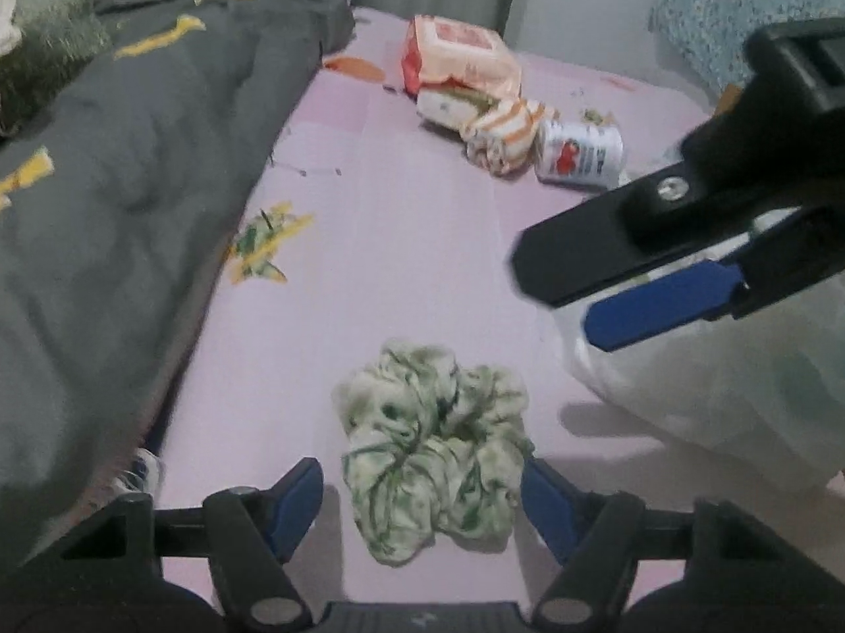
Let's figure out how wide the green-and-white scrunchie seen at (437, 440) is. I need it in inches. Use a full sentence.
The real-world width of the green-and-white scrunchie seen at (437, 440) is close to 2.5 inches.

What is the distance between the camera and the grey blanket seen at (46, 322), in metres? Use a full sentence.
Measured from the camera, the grey blanket seen at (46, 322) is 0.151 metres away.

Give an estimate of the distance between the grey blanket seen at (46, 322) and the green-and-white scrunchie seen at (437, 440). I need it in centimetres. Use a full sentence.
Between the grey blanket seen at (46, 322) and the green-and-white scrunchie seen at (437, 440), the distance is 16.0 centimetres.

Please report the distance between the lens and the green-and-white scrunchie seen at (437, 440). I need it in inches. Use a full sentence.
The green-and-white scrunchie seen at (437, 440) sits 6.6 inches from the camera.

